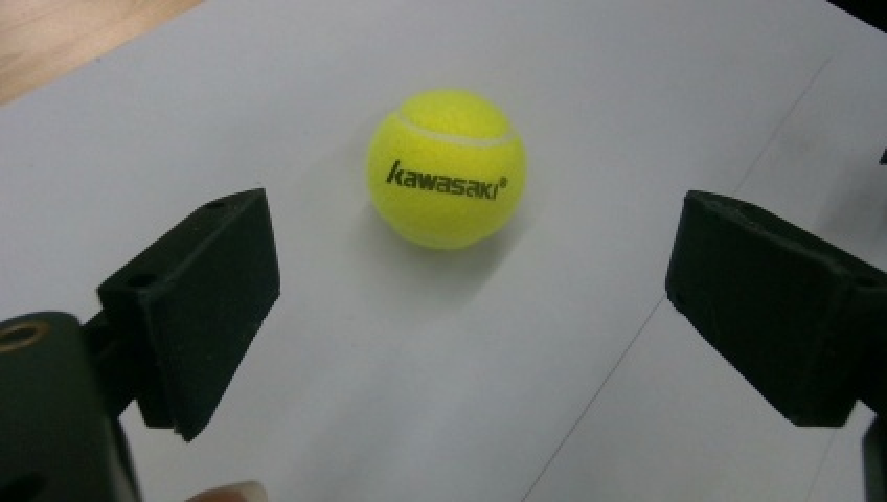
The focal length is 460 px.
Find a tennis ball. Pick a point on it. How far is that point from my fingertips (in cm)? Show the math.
Where the fingertips would meet: pixel (463, 231), depth: about 10.8 cm
Tennis ball: pixel (448, 162), depth: about 16.4 cm
Forward = object depth - fingertip depth = 16.4 - 10.8 = 5.6 cm
Right of the fingertips: about -0.3 cm
Down from the fingertips: about -2.8 cm
Straight-line distance = sqrt(forward^2 + right^2 + down^2) = sqrt(5.6^2 + (-0.3)^2 + (-2.8)^2) = 6.3 cm
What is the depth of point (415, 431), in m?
0.182
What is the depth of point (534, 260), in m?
0.220
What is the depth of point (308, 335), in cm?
19.2
